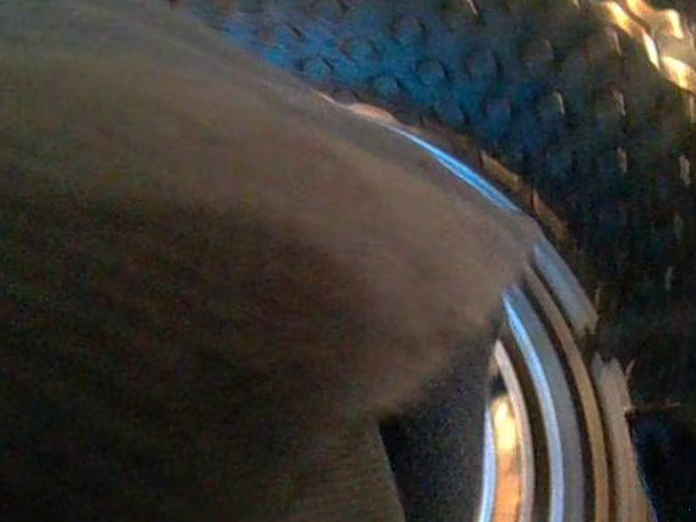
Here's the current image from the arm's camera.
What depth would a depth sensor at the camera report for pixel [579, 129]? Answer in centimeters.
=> 38.5 centimetres
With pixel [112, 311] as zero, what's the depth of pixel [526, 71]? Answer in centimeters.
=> 31.4 centimetres
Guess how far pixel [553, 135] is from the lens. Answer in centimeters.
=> 39.9 centimetres
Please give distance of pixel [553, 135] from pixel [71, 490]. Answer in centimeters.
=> 39.9 centimetres
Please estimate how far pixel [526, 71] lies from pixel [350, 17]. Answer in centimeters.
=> 12.1 centimetres
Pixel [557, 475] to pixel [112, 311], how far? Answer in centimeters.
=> 47.5 centimetres
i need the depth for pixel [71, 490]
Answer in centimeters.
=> 5.5 centimetres
